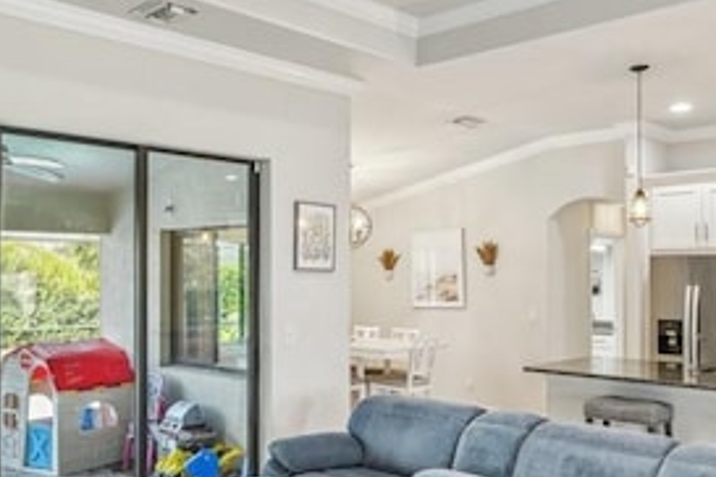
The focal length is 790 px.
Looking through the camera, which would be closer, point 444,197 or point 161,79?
point 161,79

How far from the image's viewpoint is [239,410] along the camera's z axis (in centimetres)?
516

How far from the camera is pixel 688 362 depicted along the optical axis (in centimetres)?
600

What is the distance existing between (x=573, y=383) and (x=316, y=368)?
1815 millimetres

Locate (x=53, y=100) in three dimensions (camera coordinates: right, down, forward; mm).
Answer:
(-1618, -723, 4169)

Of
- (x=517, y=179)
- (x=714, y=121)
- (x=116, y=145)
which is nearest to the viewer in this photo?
(x=116, y=145)

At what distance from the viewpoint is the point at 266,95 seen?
522 centimetres

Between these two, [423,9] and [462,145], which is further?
[462,145]

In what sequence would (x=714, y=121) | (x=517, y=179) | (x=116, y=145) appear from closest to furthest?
1. (x=116, y=145)
2. (x=714, y=121)
3. (x=517, y=179)

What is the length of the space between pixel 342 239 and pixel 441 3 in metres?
1.73

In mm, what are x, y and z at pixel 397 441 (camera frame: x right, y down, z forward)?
(218, 1162, 4431)

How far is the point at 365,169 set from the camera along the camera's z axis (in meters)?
8.94

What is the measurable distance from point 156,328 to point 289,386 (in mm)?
1027

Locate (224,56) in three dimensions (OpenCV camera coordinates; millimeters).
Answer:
(-831, -1113, 4898)

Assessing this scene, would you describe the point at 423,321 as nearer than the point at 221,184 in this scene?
No

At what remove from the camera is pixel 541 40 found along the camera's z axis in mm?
4606

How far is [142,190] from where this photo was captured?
4602 millimetres

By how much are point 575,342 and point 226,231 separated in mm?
4615

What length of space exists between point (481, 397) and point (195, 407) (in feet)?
14.6

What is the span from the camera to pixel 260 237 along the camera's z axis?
523cm

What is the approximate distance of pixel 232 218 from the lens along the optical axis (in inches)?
203

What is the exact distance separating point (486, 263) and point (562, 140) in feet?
5.21

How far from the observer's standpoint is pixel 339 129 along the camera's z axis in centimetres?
568
